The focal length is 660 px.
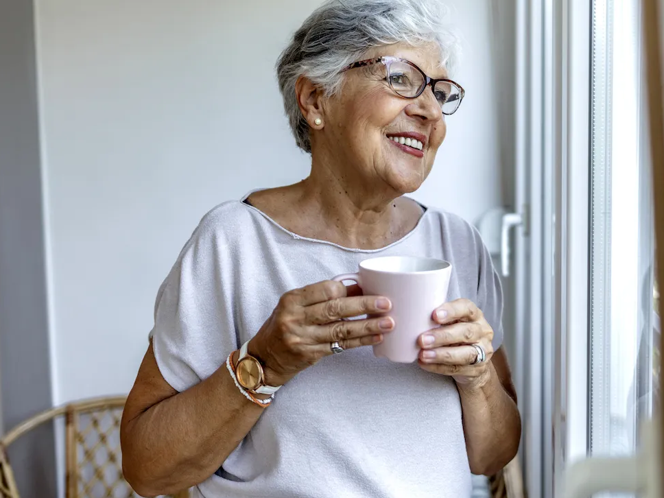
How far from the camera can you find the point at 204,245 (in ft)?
3.50

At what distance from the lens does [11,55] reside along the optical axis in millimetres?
1873

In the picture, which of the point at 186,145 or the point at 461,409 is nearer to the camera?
the point at 461,409

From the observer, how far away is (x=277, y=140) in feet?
5.95

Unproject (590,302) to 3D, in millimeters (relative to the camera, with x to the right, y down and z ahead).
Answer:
(402, 83, 996)

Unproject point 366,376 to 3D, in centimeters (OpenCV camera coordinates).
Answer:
(5, 20, 102)

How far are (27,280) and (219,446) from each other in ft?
3.99

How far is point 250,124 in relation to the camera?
5.95 feet

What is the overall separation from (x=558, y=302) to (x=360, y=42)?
519 mm

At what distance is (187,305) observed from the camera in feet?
3.40

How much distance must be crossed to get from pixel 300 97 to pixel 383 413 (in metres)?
0.53

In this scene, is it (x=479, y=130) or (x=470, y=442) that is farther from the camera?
(x=479, y=130)

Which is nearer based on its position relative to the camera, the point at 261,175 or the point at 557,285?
the point at 557,285

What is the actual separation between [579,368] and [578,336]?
5 cm

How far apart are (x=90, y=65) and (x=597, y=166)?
1.45 meters

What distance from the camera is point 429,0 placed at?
1078 mm

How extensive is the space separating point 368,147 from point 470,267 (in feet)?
1.01

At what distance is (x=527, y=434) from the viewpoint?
5.35ft

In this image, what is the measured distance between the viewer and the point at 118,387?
6.62ft

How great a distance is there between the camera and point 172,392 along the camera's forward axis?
1.04 meters

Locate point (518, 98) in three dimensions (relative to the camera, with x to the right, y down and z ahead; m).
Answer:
(0.47, -0.38, 1.61)
